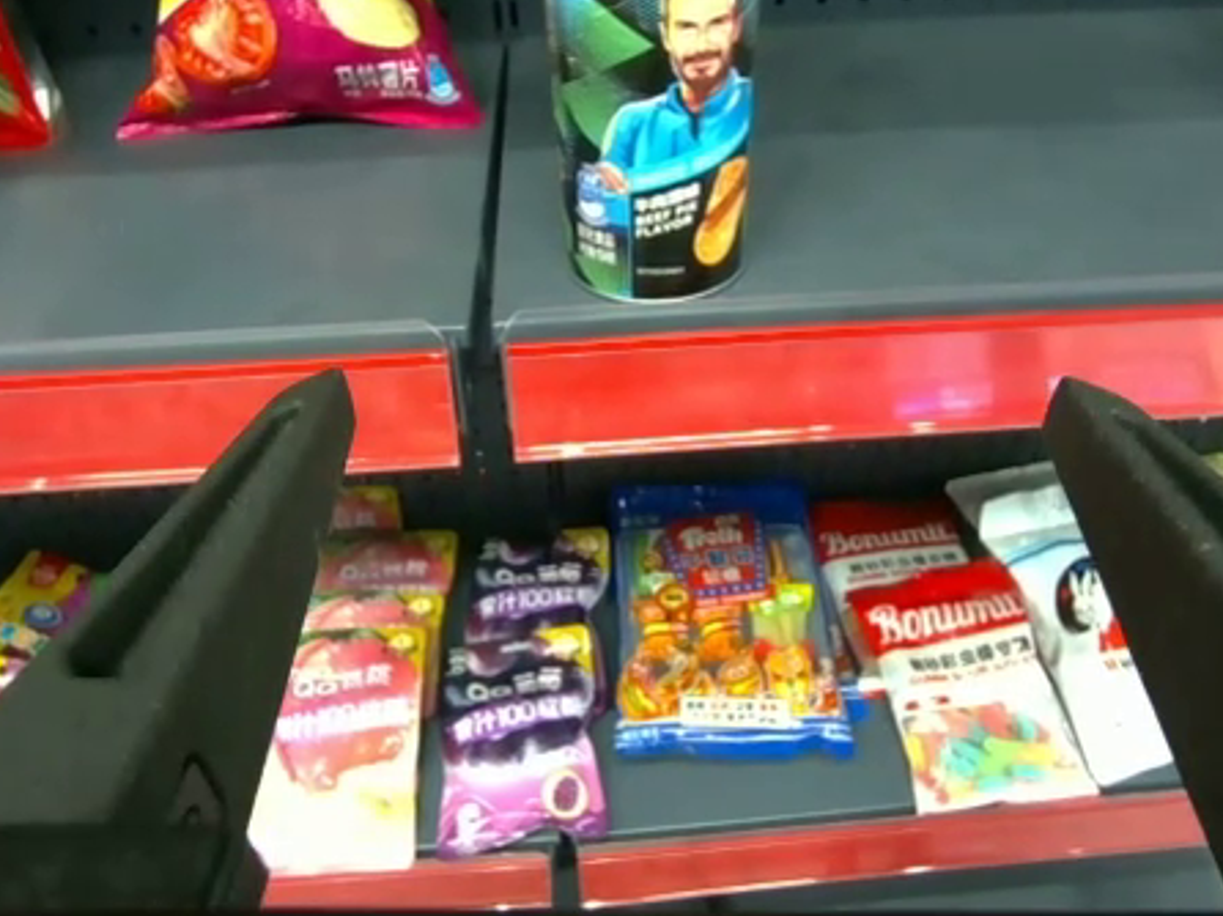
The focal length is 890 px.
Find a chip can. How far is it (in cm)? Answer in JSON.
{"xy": [654, 1], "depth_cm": 24.0}
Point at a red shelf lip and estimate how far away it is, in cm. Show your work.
Pixel: (643, 393)
Edge pixels: (1009, 313), (1016, 425)
Size in pixels = √((1016 - 1009)² + (425 - 313)²) = 112 px
Physical size ≈ 4.0 cm
Distance from the camera = focal length · physical size / size in pixels = 890 · 4.0 / 112 = 31.8 cm
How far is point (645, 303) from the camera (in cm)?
30.0
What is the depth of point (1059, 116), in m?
0.419
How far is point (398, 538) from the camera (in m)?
0.740
